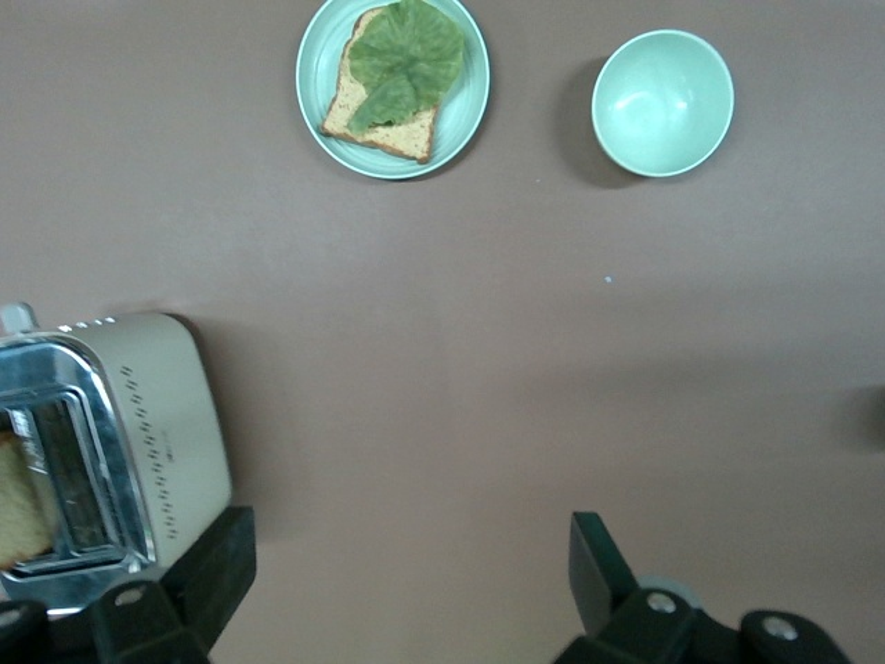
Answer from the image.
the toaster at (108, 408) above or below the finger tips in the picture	above
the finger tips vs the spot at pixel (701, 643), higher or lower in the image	higher
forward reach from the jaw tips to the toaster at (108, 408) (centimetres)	28.5
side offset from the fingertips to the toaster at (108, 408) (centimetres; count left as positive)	27.7
